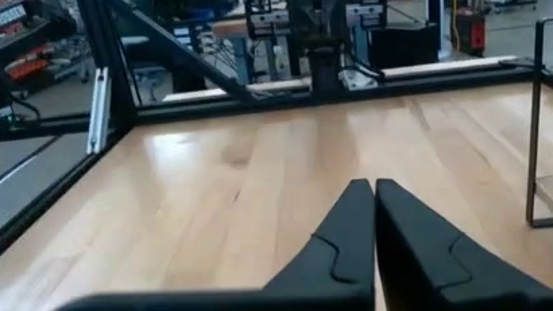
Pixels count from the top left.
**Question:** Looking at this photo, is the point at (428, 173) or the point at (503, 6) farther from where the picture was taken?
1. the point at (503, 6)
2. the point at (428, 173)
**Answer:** 1

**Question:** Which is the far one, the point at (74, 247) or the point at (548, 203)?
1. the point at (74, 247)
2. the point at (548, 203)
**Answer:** 1

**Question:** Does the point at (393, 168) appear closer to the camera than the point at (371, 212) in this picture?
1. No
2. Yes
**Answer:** 1

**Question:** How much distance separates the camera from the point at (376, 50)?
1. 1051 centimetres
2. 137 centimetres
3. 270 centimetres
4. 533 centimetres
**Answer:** 3

